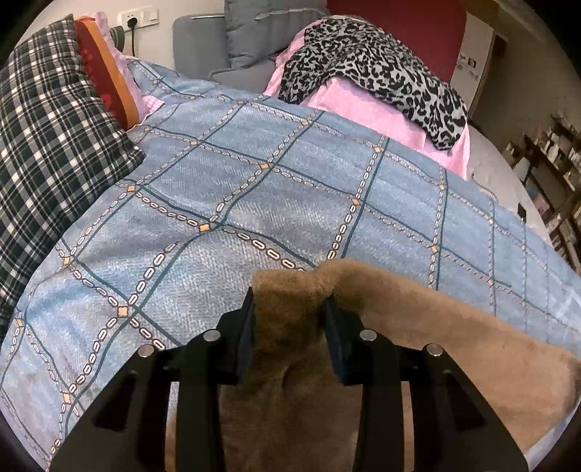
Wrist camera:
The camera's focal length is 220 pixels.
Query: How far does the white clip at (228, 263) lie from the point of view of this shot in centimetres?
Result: I can't spot any white clip.
Query: Give the pixel coordinates of a bed.
Result: (254, 203)
Query: Given 9 cm, is the brown pants at (417, 326) nearer the camera than that? (Y/N)
Result: N
